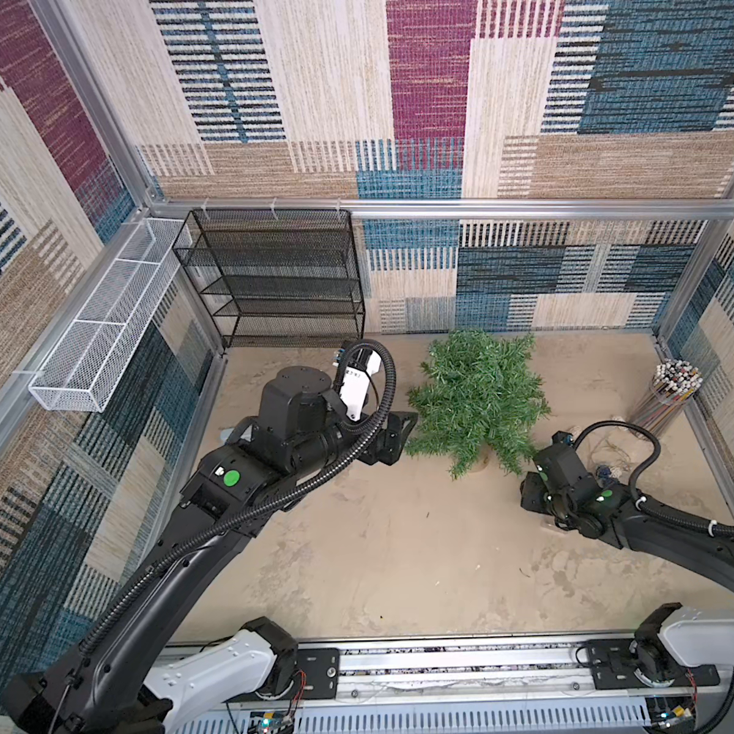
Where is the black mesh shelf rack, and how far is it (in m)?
(251, 270), 1.105 m
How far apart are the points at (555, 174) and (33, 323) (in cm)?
93.9
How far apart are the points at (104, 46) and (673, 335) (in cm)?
134.7
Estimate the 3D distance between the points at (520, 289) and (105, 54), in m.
0.921
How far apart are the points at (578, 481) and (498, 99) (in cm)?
66.6
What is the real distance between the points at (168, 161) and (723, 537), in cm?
108.4
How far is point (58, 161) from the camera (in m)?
0.736
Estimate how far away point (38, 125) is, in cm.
69.4
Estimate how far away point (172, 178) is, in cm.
92.4
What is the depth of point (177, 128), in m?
0.843
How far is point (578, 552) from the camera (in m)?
0.876
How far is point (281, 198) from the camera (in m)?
0.956
